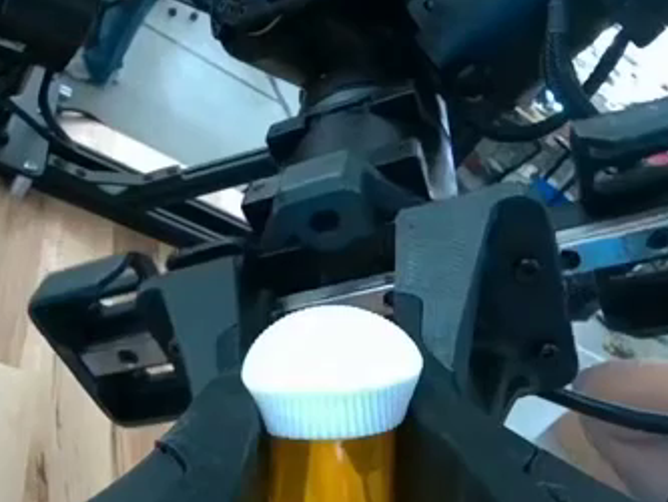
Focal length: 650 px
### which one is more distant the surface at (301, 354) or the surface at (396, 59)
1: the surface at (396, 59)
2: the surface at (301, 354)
1

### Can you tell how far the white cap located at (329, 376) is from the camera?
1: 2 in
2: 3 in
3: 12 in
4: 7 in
2

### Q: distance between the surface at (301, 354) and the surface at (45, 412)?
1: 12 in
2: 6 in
1

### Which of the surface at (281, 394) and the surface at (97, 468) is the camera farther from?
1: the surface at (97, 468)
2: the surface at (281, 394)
1

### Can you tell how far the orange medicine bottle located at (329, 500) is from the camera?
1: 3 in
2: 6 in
1

